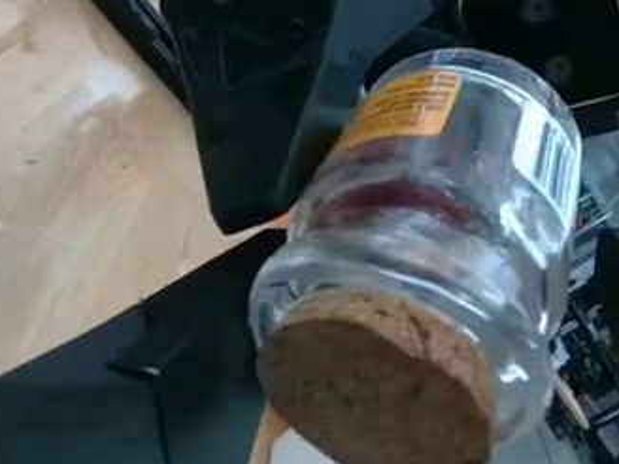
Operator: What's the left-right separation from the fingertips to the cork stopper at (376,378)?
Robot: 0.011m to the left
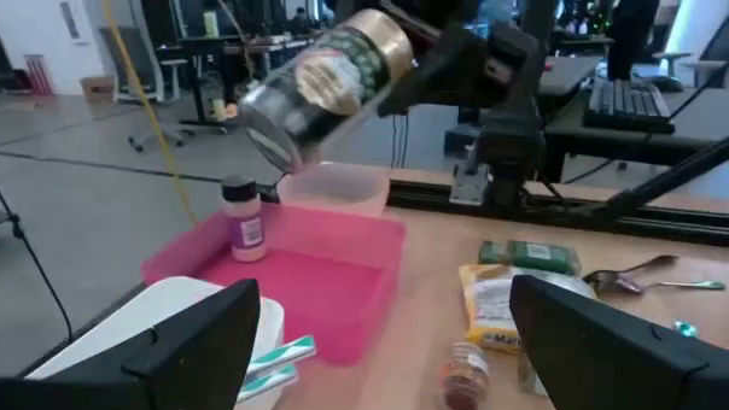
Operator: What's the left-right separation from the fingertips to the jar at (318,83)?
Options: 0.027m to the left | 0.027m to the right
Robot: 0.027m to the left
